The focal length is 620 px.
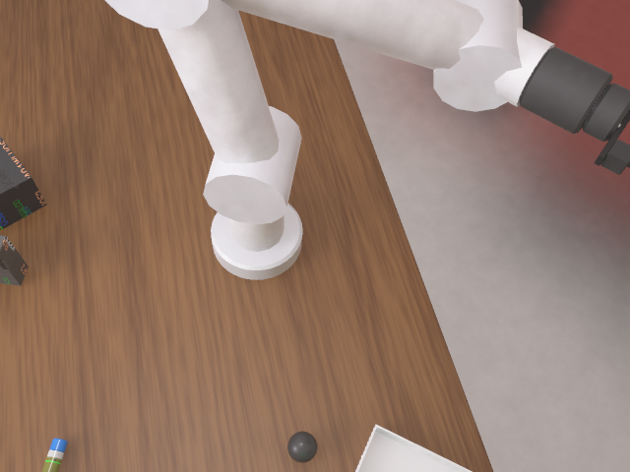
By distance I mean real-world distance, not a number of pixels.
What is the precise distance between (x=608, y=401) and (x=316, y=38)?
1.194m

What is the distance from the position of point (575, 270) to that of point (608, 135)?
1266 millimetres

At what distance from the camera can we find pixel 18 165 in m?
0.819

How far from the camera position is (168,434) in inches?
28.15

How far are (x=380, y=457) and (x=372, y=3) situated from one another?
1.618 feet

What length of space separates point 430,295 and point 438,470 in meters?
1.026

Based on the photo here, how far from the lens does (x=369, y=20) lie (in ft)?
1.831

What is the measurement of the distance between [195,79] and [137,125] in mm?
431

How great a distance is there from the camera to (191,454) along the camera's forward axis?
705mm

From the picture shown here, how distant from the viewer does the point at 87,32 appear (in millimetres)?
1050

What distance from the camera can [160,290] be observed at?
0.809 meters

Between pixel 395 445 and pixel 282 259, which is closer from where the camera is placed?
pixel 395 445

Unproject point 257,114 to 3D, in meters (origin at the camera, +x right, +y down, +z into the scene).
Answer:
(-0.057, -0.121, 0.611)

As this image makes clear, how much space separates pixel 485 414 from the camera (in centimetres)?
154.9

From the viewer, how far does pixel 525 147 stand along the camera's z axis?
2.016 meters

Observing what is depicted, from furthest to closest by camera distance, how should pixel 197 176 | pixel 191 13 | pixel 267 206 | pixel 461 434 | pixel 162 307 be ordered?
pixel 197 176 > pixel 162 307 > pixel 461 434 > pixel 267 206 > pixel 191 13

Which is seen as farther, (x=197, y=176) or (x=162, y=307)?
(x=197, y=176)

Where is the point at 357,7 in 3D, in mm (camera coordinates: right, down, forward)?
(38, -202, 544)

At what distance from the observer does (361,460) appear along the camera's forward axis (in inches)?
27.22

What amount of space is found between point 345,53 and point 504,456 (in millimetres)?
1423

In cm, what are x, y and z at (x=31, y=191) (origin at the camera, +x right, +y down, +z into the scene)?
(-38.1, -6.0, 82.9)

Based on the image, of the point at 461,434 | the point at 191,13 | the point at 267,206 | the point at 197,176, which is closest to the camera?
the point at 191,13
